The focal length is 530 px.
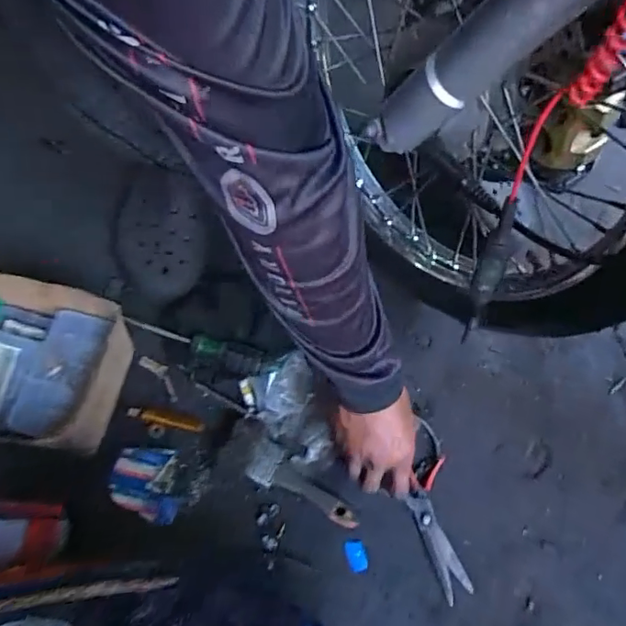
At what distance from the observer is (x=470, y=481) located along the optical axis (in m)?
0.61

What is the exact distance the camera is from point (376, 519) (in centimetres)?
57.0

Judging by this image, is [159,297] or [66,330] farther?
[159,297]

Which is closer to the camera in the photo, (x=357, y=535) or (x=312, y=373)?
(x=357, y=535)

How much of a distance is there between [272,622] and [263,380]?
245 mm

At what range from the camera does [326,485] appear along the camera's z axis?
1.906 feet

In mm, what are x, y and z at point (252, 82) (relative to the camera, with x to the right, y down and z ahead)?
(-27, -104, 238)

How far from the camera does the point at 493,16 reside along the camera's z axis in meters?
0.33

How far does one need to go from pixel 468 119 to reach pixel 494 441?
37.4 cm

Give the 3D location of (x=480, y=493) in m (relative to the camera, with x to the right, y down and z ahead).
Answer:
(0.193, 0.207, 0.606)

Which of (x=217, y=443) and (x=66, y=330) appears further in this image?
(x=217, y=443)

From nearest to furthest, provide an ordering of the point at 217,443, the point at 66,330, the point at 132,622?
the point at 132,622
the point at 66,330
the point at 217,443

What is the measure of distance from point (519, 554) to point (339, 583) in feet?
0.68

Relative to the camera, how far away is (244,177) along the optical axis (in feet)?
0.91

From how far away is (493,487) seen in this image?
61.1 centimetres

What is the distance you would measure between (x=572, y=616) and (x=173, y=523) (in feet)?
1.41

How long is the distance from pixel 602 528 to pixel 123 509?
1.746 feet

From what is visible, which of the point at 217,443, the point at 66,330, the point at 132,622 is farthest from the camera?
the point at 217,443

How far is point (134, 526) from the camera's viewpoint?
55.0cm

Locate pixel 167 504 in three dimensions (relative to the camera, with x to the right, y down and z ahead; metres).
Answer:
(-0.154, 0.203, 0.558)

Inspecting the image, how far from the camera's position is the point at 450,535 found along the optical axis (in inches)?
22.96

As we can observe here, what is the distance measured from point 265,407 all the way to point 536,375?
34.0cm

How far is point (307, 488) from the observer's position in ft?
1.89
